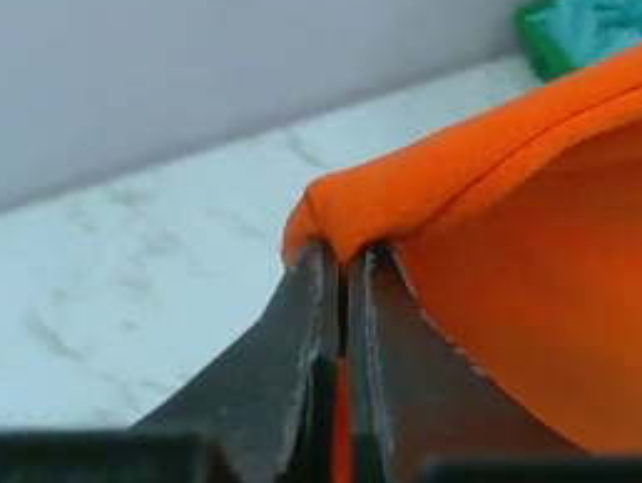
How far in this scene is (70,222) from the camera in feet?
2.904

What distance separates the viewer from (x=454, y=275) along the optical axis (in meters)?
0.173

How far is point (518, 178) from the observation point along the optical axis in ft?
0.457

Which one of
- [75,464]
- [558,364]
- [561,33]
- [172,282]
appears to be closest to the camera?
[75,464]

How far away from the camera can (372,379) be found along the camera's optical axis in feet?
0.300

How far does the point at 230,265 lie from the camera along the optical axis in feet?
2.744

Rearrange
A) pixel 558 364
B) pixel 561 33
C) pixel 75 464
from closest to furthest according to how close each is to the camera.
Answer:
1. pixel 75 464
2. pixel 558 364
3. pixel 561 33

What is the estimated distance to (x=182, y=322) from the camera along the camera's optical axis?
0.802 metres

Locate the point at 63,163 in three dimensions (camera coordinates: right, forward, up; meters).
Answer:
(-0.234, 0.893, 0.072)

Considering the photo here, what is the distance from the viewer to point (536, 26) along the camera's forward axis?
922 mm

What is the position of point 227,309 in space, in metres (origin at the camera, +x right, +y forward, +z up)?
(-0.075, 0.807, -0.054)

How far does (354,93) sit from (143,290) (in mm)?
292

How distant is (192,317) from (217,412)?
729 mm

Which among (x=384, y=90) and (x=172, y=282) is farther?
(x=384, y=90)

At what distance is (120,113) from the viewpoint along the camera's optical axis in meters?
0.877

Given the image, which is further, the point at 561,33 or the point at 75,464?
the point at 561,33

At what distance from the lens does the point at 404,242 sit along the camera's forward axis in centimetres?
14.3

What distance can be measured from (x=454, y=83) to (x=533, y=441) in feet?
2.975

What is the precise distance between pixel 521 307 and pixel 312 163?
73.2 centimetres

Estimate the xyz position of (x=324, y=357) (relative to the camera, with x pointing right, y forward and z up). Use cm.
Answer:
(0.0, 9.8, -1.1)

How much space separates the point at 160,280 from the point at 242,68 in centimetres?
20.8

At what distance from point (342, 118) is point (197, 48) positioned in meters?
0.163
